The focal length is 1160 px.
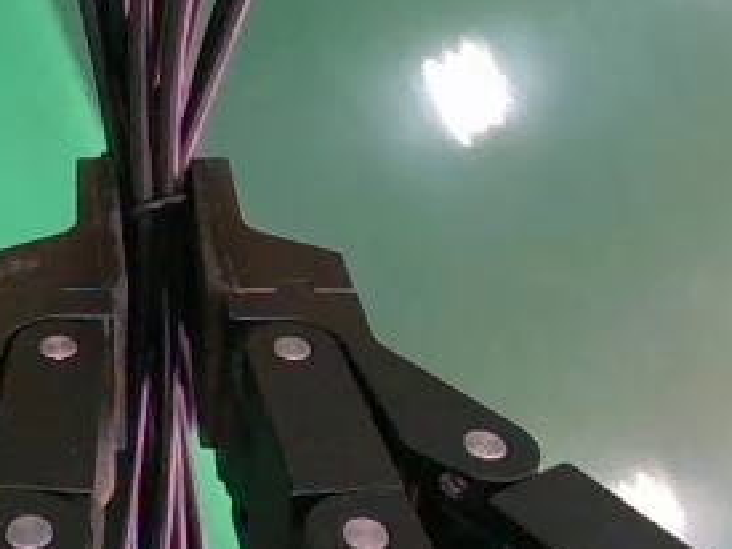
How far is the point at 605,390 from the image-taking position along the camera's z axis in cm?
70.5

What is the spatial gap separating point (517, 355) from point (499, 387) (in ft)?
0.08

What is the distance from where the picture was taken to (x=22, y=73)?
0.45m

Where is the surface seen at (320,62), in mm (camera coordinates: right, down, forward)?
(-23, -103, 572)

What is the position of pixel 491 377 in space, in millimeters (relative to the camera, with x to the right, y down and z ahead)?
(59, 52, 632)

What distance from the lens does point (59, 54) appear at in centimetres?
45.8

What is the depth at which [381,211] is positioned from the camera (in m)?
0.59

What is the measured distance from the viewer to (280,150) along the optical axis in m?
0.55

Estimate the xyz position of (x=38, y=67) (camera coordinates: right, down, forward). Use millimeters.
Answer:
(-131, -83, 450)

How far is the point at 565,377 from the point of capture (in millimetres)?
680

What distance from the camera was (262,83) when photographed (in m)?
0.54

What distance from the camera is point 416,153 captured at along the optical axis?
61.3 cm

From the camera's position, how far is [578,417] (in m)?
0.68
